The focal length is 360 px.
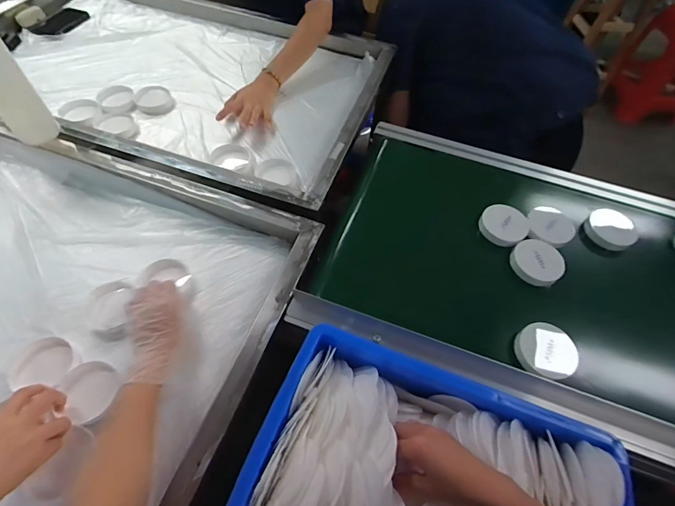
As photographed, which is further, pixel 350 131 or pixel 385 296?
pixel 385 296

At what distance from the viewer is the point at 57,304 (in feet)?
1.797

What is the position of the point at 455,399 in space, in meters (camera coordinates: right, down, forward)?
(0.157, 0.196, 0.479)

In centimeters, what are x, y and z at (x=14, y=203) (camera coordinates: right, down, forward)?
(-58.0, -8.9, 64.5)

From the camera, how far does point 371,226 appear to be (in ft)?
3.508

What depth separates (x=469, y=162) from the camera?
0.747 metres

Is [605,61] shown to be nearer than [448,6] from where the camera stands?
No

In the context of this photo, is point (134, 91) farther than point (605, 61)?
No

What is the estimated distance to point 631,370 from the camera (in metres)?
1.552

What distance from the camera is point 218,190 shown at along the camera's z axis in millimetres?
645

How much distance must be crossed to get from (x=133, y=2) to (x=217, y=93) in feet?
1.786

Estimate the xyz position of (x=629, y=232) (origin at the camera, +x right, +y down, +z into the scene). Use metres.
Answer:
(0.492, -0.034, 0.605)

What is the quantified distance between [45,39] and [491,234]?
1190 millimetres

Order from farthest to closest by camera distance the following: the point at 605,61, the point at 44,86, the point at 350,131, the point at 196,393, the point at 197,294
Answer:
the point at 605,61 → the point at 44,86 → the point at 350,131 → the point at 197,294 → the point at 196,393

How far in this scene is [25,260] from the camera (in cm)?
58.6

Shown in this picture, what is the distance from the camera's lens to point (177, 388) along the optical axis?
476mm

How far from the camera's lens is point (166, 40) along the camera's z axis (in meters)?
0.958

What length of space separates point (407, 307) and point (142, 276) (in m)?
0.787

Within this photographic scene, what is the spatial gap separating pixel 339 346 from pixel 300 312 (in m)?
0.080

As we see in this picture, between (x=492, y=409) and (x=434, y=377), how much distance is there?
83 millimetres

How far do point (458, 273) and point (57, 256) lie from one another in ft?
2.803

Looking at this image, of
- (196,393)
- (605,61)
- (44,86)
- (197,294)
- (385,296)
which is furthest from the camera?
(605,61)

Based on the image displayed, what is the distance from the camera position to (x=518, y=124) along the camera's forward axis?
807mm
